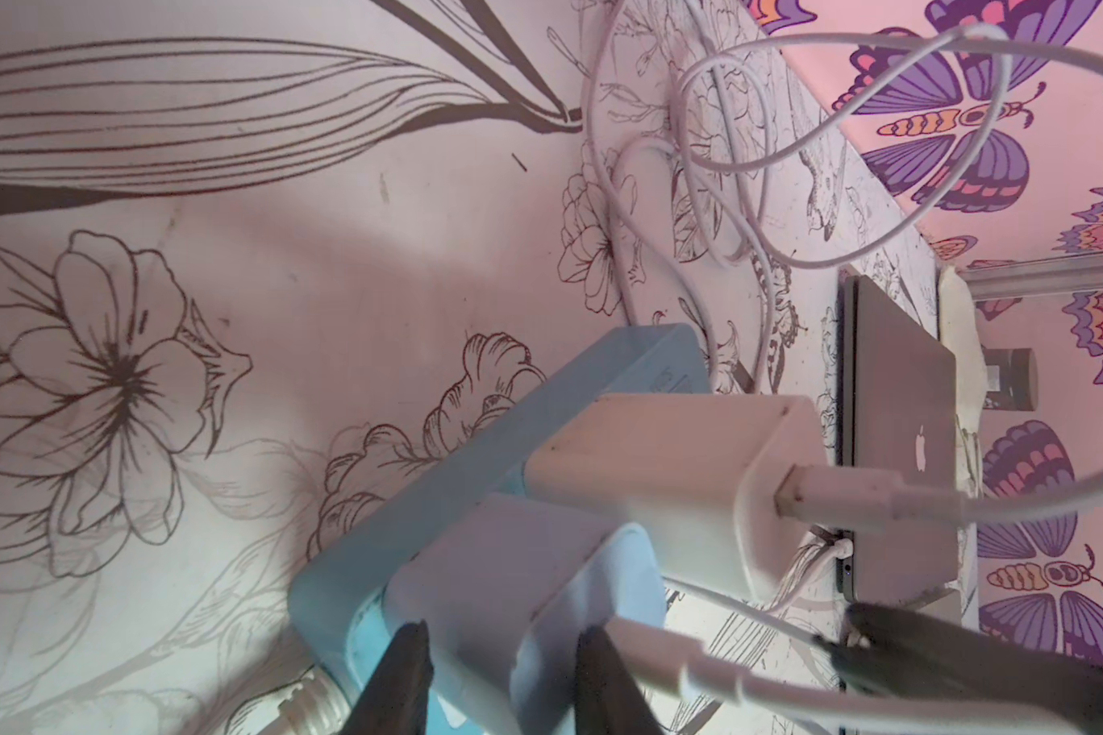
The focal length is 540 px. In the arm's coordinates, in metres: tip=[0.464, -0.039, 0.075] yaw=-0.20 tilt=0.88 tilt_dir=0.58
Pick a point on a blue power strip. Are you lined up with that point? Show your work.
Blue power strip: at (643, 358)
Going straight down, the gripper lands at: (503, 658)
Gap right in the image ≈ 0.089 m
Gap up in the image ≈ 0.057 m
Image right, in the arm's axes = (cos(yaw), sin(yaw)) = (cos(-0.20), sin(-0.20)) = (0.980, -0.199)
Image up, in the arm's axes = (-sin(yaw), cos(yaw)) = (0.199, 0.980)
Move = gap right × image right + gap up × image up = 0.089 × (0.980, -0.199) + 0.057 × (0.199, 0.980) = (0.099, 0.038) m
Target = tip + move = (0.464, -0.039) + (0.099, 0.038) = (0.563, -0.001) m
Distance to move = √(0.099² + 0.038²) = 0.106 m
Lined up (within 0.02 m)? 0.106 ≥ 0.02, so no
